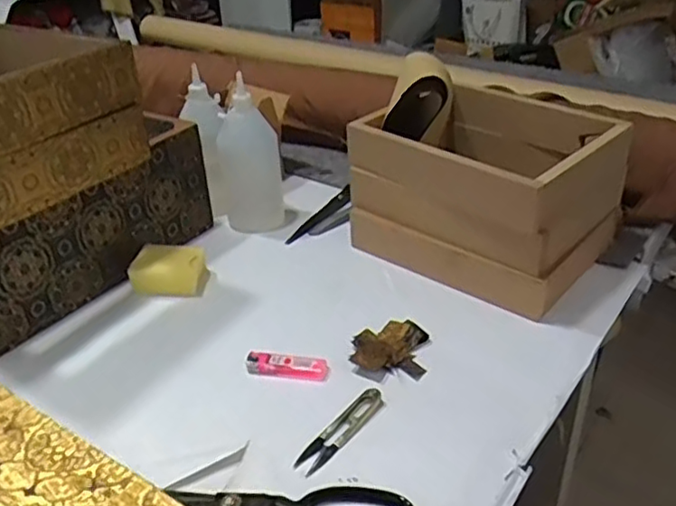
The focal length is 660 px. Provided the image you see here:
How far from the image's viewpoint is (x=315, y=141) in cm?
105.5

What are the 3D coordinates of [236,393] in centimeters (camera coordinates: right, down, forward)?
(-9.4, 13.0, 60.5)

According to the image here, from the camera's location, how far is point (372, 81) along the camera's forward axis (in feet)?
3.062

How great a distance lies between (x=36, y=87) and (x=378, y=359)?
15.35 inches

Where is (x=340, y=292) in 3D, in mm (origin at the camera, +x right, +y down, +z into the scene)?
(3, 44, 726)

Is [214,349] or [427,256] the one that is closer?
[214,349]

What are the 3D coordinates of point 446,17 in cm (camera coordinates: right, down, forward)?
(40.5, -87.5, 243.6)

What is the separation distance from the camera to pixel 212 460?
536 mm

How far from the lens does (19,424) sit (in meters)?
0.237

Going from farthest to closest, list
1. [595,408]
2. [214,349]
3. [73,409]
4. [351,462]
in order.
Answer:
[595,408] → [214,349] → [73,409] → [351,462]

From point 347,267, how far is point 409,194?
11.8 cm

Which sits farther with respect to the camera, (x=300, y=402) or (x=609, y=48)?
(x=609, y=48)

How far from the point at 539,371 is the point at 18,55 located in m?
0.641

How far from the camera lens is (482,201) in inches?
25.33

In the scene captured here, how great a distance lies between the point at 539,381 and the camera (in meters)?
0.586

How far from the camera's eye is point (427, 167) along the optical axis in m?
0.680

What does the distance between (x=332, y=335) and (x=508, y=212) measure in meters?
0.211

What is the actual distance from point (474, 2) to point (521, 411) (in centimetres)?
199.2

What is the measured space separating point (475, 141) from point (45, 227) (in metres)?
0.513

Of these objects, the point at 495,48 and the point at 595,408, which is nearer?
the point at 595,408

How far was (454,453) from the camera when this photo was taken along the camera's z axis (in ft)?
1.766

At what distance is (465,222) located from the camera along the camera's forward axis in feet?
2.226

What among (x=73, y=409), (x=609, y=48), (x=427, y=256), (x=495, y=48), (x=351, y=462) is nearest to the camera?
(x=351, y=462)
